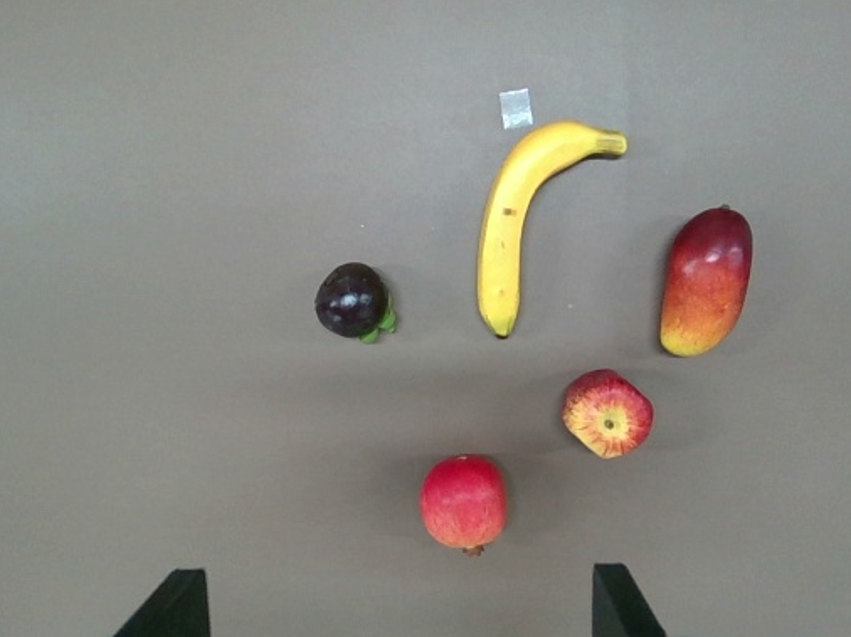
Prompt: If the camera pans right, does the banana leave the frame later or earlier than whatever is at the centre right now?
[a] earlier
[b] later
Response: b

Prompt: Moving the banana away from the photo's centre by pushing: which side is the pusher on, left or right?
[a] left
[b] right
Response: a

